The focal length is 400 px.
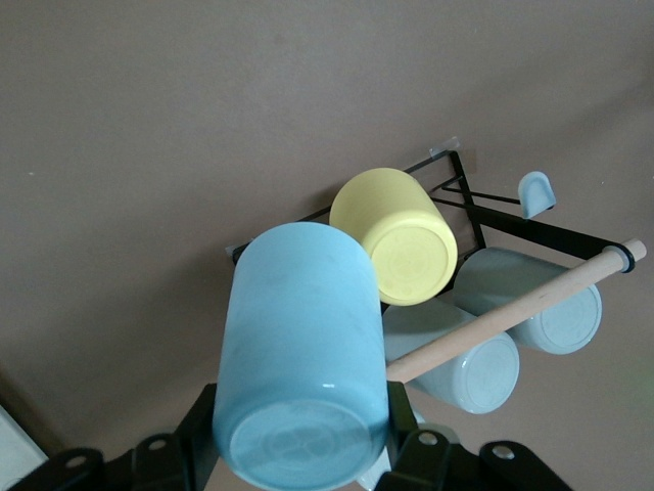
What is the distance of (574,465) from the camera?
543 millimetres

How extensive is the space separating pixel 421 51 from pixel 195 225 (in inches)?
9.98

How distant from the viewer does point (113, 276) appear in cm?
33.9

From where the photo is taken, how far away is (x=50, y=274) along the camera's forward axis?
32.7 centimetres

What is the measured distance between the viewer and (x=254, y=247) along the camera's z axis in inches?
7.14

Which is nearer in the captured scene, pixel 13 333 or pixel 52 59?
pixel 52 59

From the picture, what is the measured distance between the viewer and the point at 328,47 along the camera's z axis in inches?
13.16

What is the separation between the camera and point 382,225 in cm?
21.2

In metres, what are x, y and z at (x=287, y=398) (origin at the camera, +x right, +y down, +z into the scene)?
(-0.012, 0.043, 0.115)

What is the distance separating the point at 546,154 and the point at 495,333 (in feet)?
0.882

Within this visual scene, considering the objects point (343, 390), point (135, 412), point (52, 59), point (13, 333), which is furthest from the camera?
point (135, 412)

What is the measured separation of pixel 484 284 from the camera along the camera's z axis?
0.959 ft

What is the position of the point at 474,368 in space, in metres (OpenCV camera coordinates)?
(0.091, 0.075, 0.249)

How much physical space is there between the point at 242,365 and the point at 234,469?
1.31 inches

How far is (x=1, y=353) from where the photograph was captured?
33.3 centimetres

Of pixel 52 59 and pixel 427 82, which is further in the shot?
pixel 427 82

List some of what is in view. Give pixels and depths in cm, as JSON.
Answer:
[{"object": "rack", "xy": [510, 220], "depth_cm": 31.6}, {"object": "yellow tumbler", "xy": [399, 235], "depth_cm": 21.3}, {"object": "wooden rod", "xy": [510, 316], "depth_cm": 22.7}, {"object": "light blue cup", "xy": [302, 358], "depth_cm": 12.2}, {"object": "grey-tipped peg", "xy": [534, 191], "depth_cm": 23.4}]

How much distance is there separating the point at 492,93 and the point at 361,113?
0.133 metres
